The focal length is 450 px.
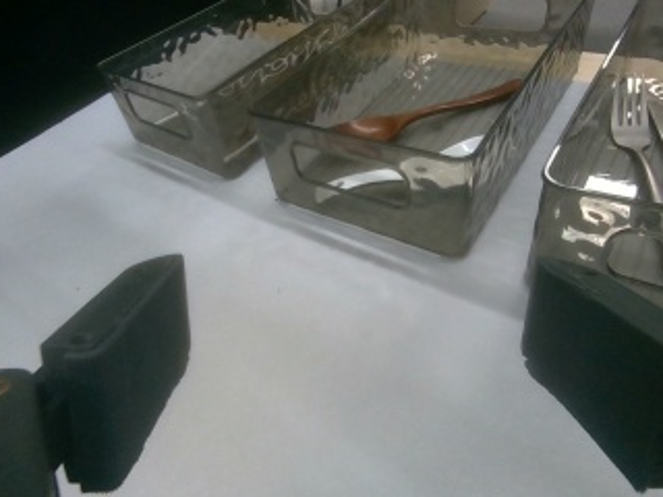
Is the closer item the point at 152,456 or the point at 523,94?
the point at 152,456

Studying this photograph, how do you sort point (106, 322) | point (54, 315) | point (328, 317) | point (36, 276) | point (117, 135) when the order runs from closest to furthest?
point (106, 322)
point (328, 317)
point (54, 315)
point (36, 276)
point (117, 135)

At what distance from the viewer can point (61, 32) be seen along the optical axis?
65.8 centimetres

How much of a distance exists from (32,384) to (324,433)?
17.7 cm

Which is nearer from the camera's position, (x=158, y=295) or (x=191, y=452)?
(x=158, y=295)

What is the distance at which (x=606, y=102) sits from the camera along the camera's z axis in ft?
1.17

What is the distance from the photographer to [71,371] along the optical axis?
0.198 ft

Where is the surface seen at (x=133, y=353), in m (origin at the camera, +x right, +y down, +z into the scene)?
(-0.032, 0.017, 0.070)

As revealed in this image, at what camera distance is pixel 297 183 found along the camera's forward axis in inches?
12.38

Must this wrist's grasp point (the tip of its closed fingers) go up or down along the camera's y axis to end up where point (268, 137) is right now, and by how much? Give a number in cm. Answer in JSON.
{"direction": "up", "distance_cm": 8.2}

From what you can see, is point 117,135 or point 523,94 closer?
point 523,94

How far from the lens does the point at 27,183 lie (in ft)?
1.38

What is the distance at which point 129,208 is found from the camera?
36.8 centimetres

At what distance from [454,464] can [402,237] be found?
0.445 ft

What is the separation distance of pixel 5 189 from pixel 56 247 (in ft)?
0.43

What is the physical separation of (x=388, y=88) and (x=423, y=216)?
0.21 m

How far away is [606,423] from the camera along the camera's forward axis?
78 millimetres

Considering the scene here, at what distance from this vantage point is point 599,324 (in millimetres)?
77

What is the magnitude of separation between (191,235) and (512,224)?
22.4 centimetres

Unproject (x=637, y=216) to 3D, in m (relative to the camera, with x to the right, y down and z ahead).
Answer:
(0.125, -0.013, 0.189)

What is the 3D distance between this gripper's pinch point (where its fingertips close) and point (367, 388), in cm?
13.4

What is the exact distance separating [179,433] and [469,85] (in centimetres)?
36.6

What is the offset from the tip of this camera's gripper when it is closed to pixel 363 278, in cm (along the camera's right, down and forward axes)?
(1.5, 1.0, 16.8)

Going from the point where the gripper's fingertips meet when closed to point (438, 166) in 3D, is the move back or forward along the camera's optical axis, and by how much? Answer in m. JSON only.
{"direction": "forward", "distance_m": 0.121}

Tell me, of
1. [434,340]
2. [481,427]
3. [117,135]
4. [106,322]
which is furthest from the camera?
[117,135]

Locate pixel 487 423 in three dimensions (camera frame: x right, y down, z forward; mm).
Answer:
(72, 81, 210)

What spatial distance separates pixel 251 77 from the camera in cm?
34.6
